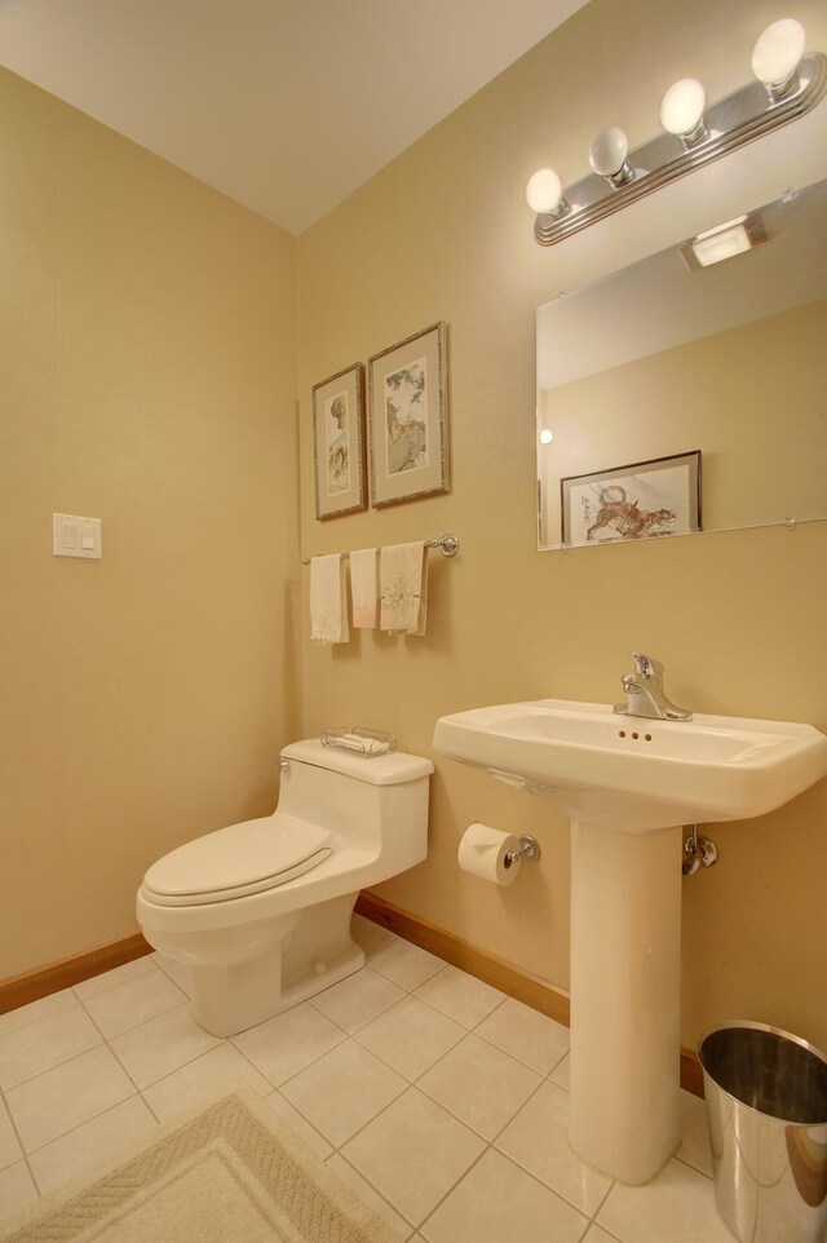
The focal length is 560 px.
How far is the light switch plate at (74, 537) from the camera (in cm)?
150.1
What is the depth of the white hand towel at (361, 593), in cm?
166.6
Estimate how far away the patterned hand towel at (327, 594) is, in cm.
179.0
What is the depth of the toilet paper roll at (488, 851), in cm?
128.8
